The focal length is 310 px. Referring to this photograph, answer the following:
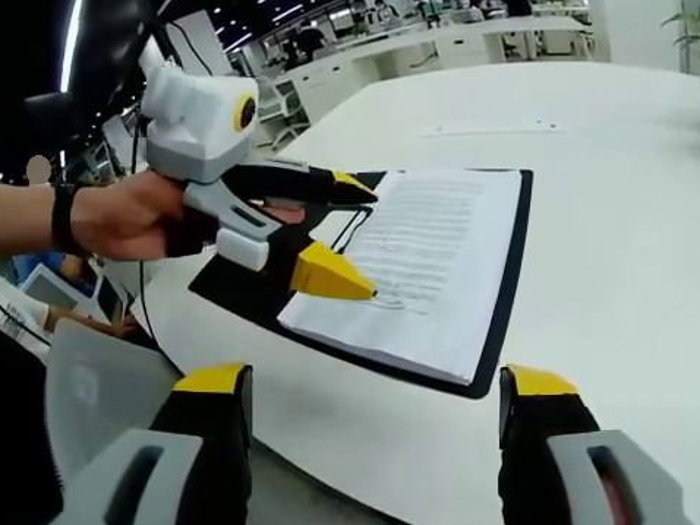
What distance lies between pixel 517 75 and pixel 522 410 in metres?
0.961

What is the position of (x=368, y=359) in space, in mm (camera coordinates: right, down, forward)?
(16, 89, 276)

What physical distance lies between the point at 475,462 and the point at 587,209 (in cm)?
30.0

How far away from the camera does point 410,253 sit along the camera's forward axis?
337 mm

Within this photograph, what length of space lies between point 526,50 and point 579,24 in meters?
2.273

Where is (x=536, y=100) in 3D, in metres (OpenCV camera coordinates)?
(0.414, -0.357, 0.529)

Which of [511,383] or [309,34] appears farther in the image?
[309,34]

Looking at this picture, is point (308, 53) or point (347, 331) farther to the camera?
point (308, 53)

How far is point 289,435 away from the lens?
0.245 meters

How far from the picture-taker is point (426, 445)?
19.9 cm

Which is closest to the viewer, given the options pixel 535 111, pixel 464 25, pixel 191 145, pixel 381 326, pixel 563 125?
pixel 191 145

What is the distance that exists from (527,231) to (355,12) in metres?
6.245

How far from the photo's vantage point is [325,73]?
2.465 metres

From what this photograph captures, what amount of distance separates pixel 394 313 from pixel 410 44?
2.538 metres

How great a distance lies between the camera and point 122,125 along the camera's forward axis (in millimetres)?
3981

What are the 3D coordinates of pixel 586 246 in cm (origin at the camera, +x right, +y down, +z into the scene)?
(24.4, -1.2, 25.3)

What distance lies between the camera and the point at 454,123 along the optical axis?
0.563m

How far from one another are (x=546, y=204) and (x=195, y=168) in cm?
36.6

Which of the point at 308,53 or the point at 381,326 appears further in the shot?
the point at 308,53

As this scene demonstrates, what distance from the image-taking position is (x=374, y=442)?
21.6cm

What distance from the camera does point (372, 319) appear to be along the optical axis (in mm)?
291

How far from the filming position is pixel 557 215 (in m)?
0.298

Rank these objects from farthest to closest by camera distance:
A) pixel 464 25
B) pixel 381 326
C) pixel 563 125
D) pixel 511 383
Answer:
pixel 464 25, pixel 563 125, pixel 381 326, pixel 511 383
